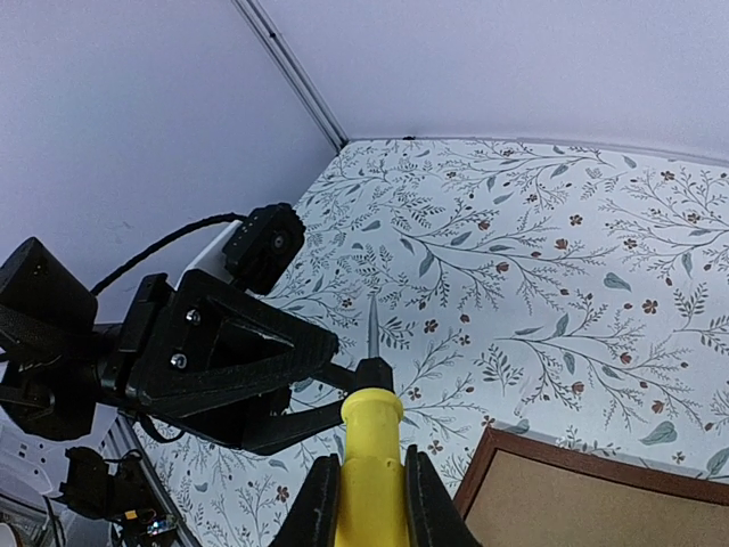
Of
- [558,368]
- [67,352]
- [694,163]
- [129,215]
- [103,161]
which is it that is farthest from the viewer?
[129,215]

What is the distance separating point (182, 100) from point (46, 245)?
13.24 inches

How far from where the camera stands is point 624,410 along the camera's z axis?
26.7cm

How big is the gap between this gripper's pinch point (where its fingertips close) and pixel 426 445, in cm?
27.6

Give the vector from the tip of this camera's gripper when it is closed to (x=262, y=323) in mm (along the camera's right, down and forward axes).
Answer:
(-43, -32, 58)

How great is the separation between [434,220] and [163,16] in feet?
1.89

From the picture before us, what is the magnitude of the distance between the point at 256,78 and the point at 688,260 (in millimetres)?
754

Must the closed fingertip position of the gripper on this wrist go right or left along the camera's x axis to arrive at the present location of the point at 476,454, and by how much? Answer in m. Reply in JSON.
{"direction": "right", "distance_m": 0.093}

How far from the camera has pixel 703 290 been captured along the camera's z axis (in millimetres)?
281

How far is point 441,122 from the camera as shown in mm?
627

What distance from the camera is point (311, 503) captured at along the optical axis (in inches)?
2.74

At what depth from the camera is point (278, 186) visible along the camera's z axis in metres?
0.77

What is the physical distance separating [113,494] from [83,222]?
16.22 inches

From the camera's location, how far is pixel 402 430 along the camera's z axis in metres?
0.36

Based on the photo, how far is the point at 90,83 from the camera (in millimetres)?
457

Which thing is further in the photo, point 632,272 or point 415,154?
point 415,154

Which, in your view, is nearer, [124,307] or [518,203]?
[518,203]

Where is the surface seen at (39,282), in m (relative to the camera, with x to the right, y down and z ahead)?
(-0.173, 0.005, 0.155)

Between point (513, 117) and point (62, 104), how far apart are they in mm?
701

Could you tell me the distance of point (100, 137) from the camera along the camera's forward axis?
49.6cm

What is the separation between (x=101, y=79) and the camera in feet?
1.54

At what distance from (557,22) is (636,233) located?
0.27 meters

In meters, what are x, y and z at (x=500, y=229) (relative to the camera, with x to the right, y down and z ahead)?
(0.165, -0.052, 0.456)

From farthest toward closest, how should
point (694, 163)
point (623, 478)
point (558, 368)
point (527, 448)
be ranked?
point (694, 163), point (558, 368), point (527, 448), point (623, 478)

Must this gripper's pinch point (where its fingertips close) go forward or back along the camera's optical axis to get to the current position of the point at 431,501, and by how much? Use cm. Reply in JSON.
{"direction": "back", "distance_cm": 2.5}

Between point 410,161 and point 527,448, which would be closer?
point 527,448

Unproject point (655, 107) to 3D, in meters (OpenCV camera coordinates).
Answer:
(0.366, -0.207, 0.366)
